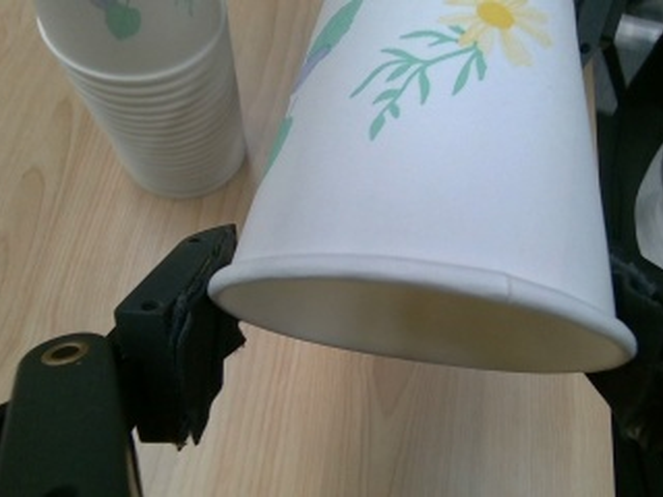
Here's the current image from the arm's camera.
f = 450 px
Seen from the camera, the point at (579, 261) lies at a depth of 0.059 m.
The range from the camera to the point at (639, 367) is 0.071 m.
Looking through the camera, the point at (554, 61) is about 0.070 m away.
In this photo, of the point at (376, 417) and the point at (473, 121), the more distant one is the point at (376, 417).
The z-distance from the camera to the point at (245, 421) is 0.228 m.
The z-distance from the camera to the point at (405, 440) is 0.231 m.
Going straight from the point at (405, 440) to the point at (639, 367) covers 0.180 m.
